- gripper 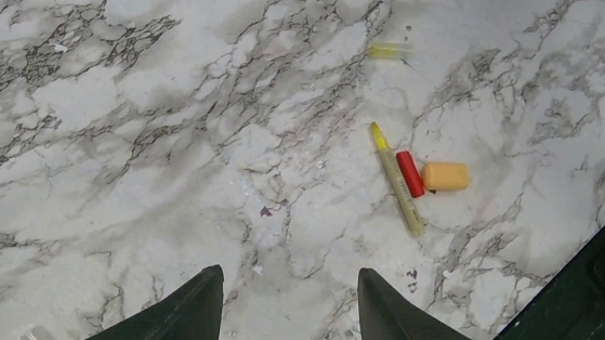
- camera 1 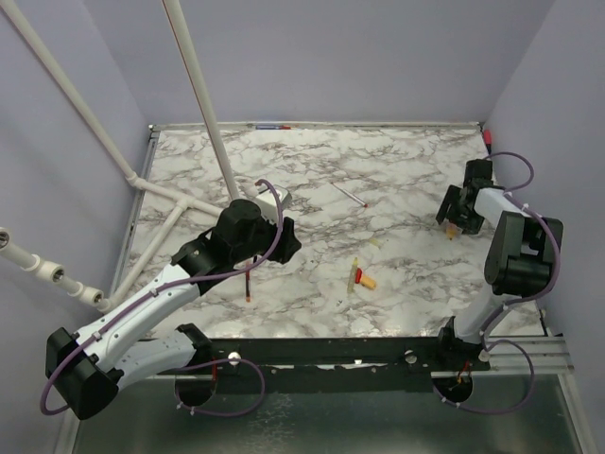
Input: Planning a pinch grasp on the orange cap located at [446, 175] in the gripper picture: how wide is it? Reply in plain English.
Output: I'd estimate 2.3 cm.
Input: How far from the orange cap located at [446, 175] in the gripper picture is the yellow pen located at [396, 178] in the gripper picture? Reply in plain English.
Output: roughly 4.3 cm
